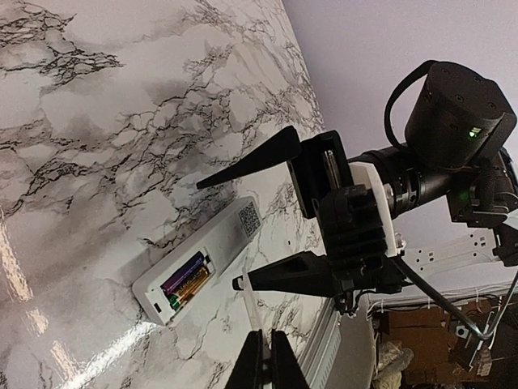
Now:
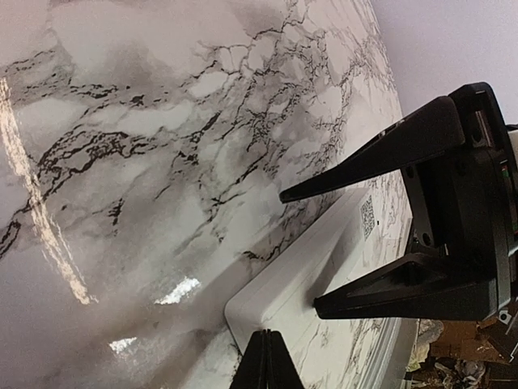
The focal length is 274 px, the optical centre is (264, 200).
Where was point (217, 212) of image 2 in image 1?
[125, 211]
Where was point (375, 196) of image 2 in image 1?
[283, 219]
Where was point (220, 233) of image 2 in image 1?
[127, 224]
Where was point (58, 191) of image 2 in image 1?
[42, 188]
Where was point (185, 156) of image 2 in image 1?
[108, 178]
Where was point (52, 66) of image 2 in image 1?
[42, 128]
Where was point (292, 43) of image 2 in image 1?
[193, 104]
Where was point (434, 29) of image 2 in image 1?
[360, 73]
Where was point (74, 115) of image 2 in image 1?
[52, 153]
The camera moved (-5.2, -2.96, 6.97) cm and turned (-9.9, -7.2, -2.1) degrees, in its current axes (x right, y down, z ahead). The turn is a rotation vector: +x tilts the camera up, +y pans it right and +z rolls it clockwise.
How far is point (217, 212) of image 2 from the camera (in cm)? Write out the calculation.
In image 1: (125, 211)
Lens distortion: too large to triangulate
Depth by eye: about 10.5 cm
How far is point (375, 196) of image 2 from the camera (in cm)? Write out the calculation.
In image 1: (283, 219)
Lens distortion: too large to triangulate
Depth by eye: about 28.9 cm
